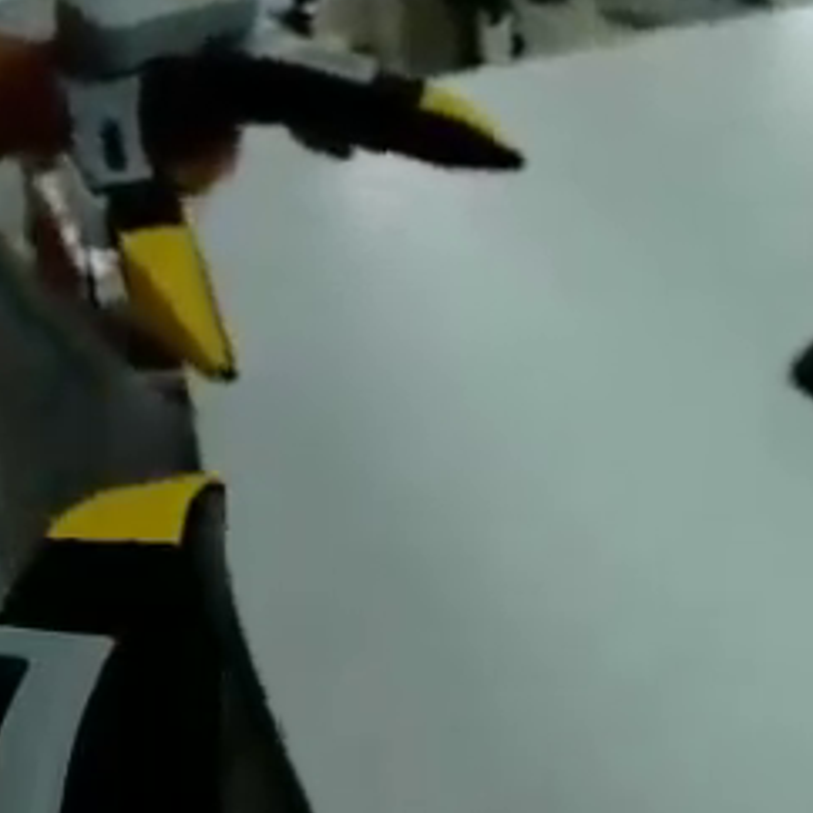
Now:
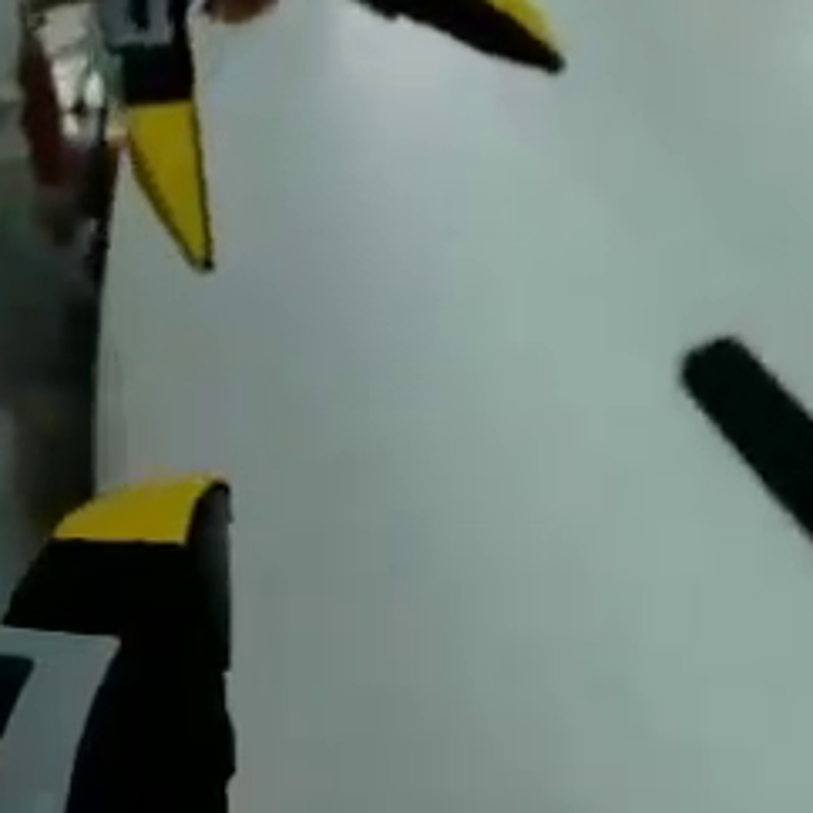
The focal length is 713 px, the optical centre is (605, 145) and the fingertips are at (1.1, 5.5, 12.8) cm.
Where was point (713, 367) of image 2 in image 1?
out of view
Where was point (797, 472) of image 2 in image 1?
out of view
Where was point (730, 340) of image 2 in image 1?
out of view
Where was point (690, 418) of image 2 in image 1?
[805, 409]
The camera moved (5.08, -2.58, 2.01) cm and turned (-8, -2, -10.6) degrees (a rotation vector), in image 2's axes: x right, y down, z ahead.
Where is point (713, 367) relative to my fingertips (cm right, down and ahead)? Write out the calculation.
In image 1: out of view, so can't triangulate
Depth by eye ≈ 34.4 cm
Right of the camera ≈ 5.4 cm
Down from the camera ≈ 11.2 cm
From the fingertips = (right, down, depth) − fingertips = (5.4, 11.2, 34.4) − (1.1, 5.5, 12.8) = (4.3, 5.7, 21.6) cm
Between the fingers? no
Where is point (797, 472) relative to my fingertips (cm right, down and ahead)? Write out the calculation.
In image 1: out of view, so can't triangulate
Depth by eye ≈ 29.1 cm
Right of the camera ≈ 8.7 cm
Down from the camera ≈ 14.8 cm
From the fingertips = (right, down, depth) − fingertips = (8.7, 14.8, 29.1) − (1.1, 5.5, 12.8) = (7.6, 9.3, 16.3) cm
Between the fingers? no
